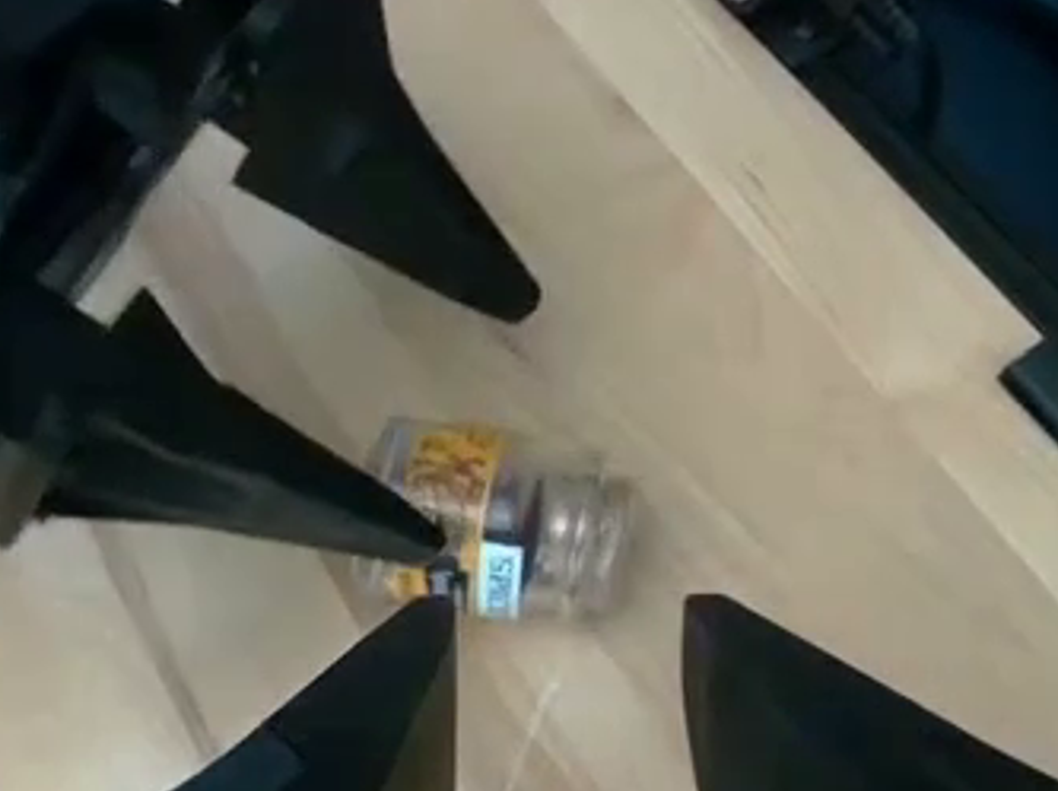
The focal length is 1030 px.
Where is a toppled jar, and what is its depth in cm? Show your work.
Location: (529, 503)
Opposite edges: (477, 616), (511, 434)
Apparent span = √((511 − 477)² + (616 − 434)²) = 185 px
Actual span ≈ 4.0 cm
Distance = focal length × actual span ÷ apparent span = 1030 × 4.0 ÷ 185 = 22.3 cm
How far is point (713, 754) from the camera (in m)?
0.09
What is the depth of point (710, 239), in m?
0.28
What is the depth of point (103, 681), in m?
0.25
